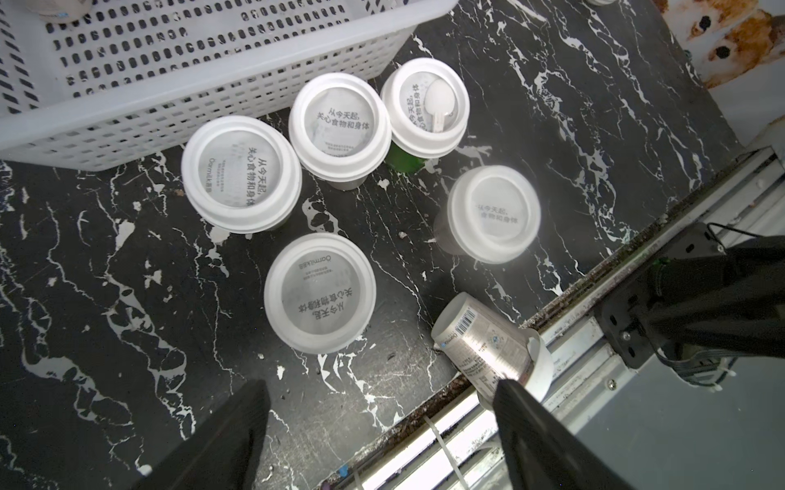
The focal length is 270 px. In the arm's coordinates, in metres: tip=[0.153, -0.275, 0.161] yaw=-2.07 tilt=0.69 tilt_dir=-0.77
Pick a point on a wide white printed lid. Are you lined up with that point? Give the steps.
Wide white printed lid: pixel (320, 284)
Where the gripper would land, going straight down: (346, 334)
Gap right in the image: about -0.024 m
Gap up in the image: about 0.038 m
Image right, in the arm's axes = (cos(yaw), sin(yaw)) = (cos(-2.07), sin(-2.07)) = (-0.479, -0.878)
Image up, in the arm's axes = (-sin(yaw), cos(yaw)) = (0.878, -0.479)
Move = gap right * image right + gap up * image up = -0.024 * (-0.479, -0.878) + 0.038 * (0.878, -0.479) = (0.045, 0.003) m
Target = tip + move = (0.153, -0.275) + (0.045, 0.003) = (0.198, -0.272) m
Distance to move = sqrt(0.045^2 + 0.003^2) = 0.045 m
Lined up (within 0.02 m)? 0.045 >= 0.02, so no
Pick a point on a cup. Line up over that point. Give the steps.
Cup: pixel (339, 119)
Where the gripper would land, going straight down: (346, 334)
Gap right in the image: about -0.015 m
Gap up in the image: about 0.148 m
Image right, in the arm's axes = (cos(yaw), sin(yaw)) = (cos(-2.07), sin(-2.07)) = (-0.479, -0.878)
Image up, in the arm's axes = (-sin(yaw), cos(yaw)) = (0.878, -0.479)
Move = gap right * image right + gap up * image up = -0.015 * (-0.479, -0.878) + 0.148 * (0.878, -0.479) = (0.137, -0.058) m
Target = tip + move = (0.153, -0.275) + (0.137, -0.058) = (0.290, -0.333) m
Distance to move = sqrt(0.137^2 + (-0.058)^2) = 0.149 m
Lined up to begin with (within 0.02 m)? 0.149 >= 0.02, so no
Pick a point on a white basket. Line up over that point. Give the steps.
White basket: pixel (61, 70)
Where the gripper would land, going straight down: (346, 334)
Gap right in the image: about -0.239 m
Gap up in the image: about 0.202 m
Image right, in the arm's axes = (cos(yaw), sin(yaw)) = (cos(-2.07), sin(-2.07)) = (-0.479, -0.878)
Image up, in the arm's axes = (-sin(yaw), cos(yaw)) = (0.878, -0.479)
Move = gap right * image right + gap up * image up = -0.239 * (-0.479, -0.878) + 0.202 * (0.878, -0.479) = (0.292, 0.113) m
Target = tip + move = (0.153, -0.275) + (0.292, 0.113) = (0.445, -0.162) m
Distance to move = sqrt(0.292^2 + 0.113^2) = 0.313 m
Lined up to begin with (within 0.02 m)? 0.313 >= 0.02, so no
